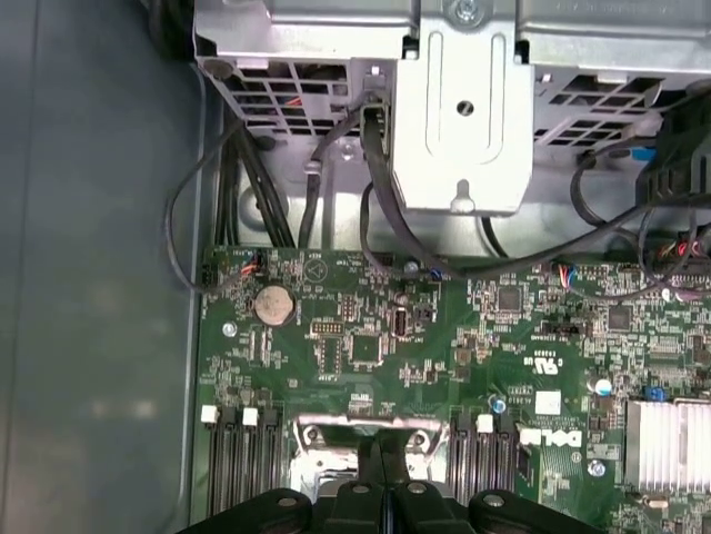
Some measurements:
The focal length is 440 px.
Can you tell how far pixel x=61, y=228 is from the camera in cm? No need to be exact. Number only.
13
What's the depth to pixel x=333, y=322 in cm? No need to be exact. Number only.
23
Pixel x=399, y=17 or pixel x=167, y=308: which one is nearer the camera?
pixel x=399, y=17
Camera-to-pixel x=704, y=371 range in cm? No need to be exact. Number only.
23
